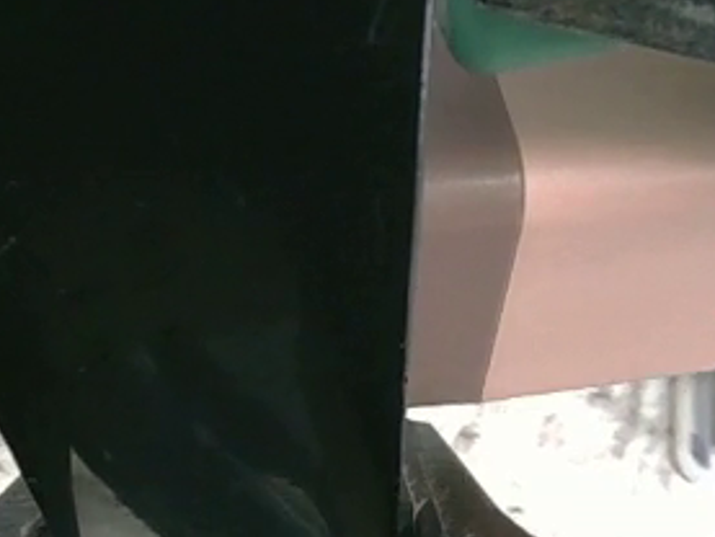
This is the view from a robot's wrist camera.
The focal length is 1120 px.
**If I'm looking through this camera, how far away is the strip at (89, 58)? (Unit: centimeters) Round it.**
Roughly 6 cm.

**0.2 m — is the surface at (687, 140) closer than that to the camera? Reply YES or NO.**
YES

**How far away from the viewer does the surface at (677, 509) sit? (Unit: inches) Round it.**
That's 22 in.

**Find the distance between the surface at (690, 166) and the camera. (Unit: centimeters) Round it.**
Somewhere near 11 cm.

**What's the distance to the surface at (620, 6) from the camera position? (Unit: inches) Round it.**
Depth: 3 in.

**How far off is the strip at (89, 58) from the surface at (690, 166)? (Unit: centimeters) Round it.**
About 7 cm apart.

